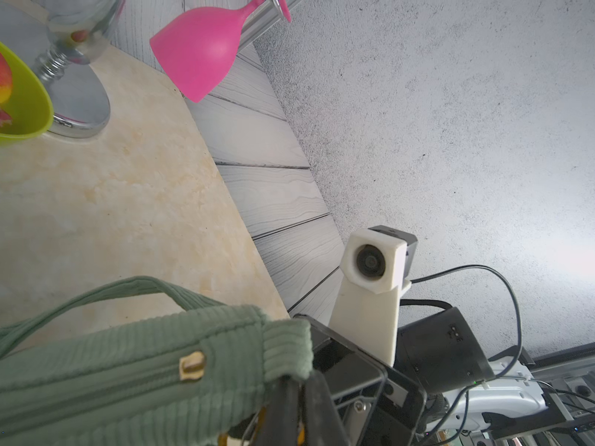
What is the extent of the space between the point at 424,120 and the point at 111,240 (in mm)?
658

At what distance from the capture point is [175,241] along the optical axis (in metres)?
0.41

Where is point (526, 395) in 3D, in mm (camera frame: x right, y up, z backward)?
(318, -224, -340)

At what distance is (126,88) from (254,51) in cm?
33.0

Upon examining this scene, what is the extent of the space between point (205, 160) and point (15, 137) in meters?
0.40

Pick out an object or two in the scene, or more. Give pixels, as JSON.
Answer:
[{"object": "bag", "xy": [121, 369]}]

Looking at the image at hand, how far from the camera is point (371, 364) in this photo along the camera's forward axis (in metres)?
0.14

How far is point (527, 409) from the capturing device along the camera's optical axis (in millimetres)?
361

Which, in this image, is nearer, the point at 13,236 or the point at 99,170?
the point at 13,236

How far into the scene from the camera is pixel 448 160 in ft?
2.00

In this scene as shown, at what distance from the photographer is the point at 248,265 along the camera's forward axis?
23.53 inches

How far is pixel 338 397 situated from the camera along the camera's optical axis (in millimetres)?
120

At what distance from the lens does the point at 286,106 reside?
0.66 metres

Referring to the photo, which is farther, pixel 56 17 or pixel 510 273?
pixel 510 273

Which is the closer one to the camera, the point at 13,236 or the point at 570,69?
the point at 13,236

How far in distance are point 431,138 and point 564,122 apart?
0.26 m

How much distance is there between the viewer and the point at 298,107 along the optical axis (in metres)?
0.65

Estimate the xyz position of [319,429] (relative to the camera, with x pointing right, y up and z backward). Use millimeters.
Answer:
(6, -49, -61)
